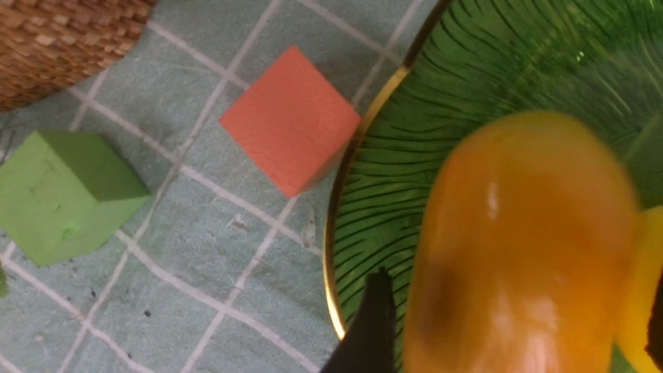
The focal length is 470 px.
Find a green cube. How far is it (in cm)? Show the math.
Pixel: (62, 197)
Endpoints: (13, 240), (111, 146)
Size in pixels = √((111 - 13)² + (240 - 146)²) = 136 px
Actual size ≈ 5.0 cm
Depth = focal length · actual size / size in pixels = 470 · 5.0 / 136 = 17.3 cm
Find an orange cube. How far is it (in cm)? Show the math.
Pixel: (290, 119)
Endpoints: (254, 161), (332, 86)
Size in pixels = √((332 - 254)² + (161 - 86)²) = 108 px
Actual size ≈ 3.6 cm
Depth = focal length · actual size / size in pixels = 470 · 3.6 / 108 = 15.7 cm
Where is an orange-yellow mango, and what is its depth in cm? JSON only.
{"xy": [523, 243], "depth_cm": 12.1}
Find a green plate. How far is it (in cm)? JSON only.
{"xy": [466, 62], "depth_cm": 15.8}
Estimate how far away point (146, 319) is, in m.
0.204
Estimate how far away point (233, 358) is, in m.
0.201
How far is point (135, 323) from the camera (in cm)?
20.4
